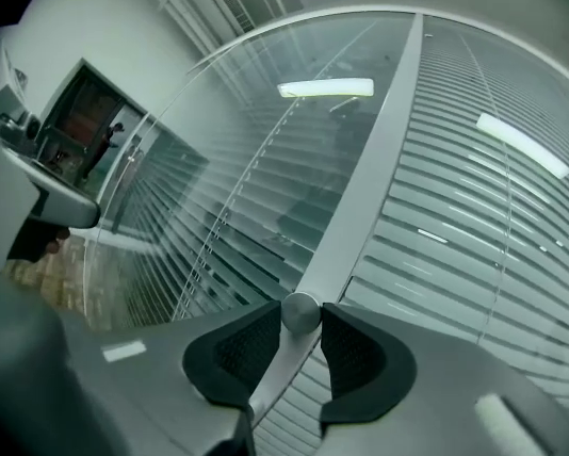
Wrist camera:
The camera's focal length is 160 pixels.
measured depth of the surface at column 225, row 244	20.9 cm
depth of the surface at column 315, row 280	12.0 cm
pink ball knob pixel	not found
